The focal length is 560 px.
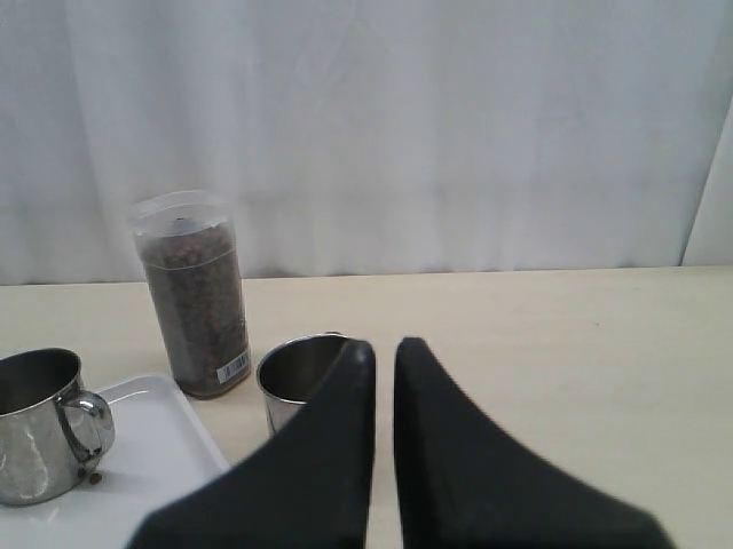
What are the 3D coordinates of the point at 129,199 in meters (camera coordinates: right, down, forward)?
(-0.289, -0.065, 0.696)

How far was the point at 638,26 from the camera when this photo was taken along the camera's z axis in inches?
22.73

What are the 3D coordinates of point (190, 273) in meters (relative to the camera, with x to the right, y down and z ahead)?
(-0.140, 0.017, 0.453)

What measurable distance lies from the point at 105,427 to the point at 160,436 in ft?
0.20

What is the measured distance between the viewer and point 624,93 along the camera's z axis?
0.61m

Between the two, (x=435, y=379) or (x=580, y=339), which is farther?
(x=580, y=339)

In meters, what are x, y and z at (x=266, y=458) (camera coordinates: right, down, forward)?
(-0.013, 0.026, 0.072)

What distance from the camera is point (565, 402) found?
0.47 metres

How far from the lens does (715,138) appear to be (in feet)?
2.06

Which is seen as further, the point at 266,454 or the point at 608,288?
the point at 608,288

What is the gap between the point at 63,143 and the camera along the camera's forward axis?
26.23 inches

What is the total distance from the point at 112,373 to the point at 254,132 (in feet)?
0.98

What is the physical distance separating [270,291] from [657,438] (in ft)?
1.48

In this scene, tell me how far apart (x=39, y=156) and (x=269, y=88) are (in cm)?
29.3

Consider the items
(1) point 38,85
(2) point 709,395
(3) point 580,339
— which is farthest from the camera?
(1) point 38,85

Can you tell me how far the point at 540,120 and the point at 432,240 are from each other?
0.19 meters

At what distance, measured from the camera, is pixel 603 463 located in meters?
0.41

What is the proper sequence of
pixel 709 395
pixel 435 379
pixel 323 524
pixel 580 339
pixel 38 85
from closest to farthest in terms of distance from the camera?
pixel 323 524
pixel 435 379
pixel 709 395
pixel 580 339
pixel 38 85

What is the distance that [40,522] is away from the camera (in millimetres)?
385

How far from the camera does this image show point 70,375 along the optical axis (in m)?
0.43

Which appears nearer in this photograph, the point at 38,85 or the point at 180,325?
the point at 180,325

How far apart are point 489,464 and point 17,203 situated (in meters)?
0.78

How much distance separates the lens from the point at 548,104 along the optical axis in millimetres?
618
